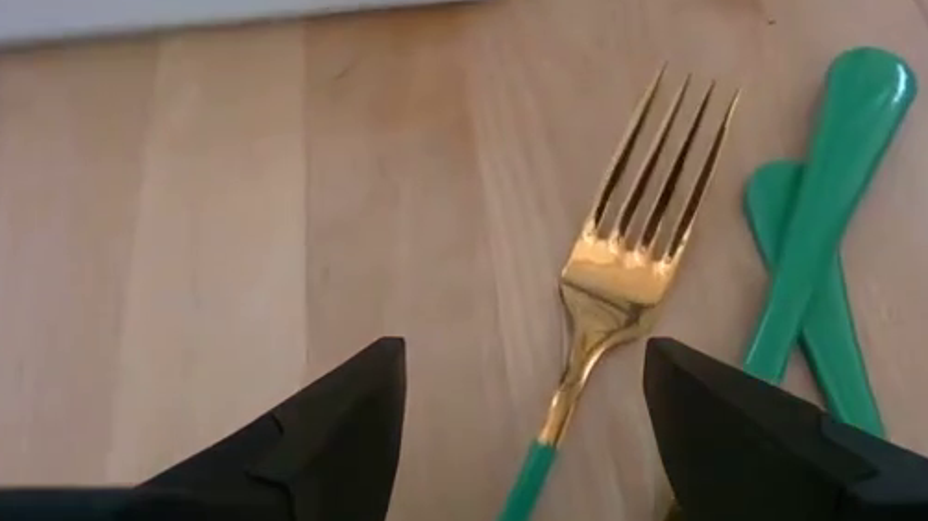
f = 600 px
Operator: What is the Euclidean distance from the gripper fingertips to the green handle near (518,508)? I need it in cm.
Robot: Approx. 4 cm
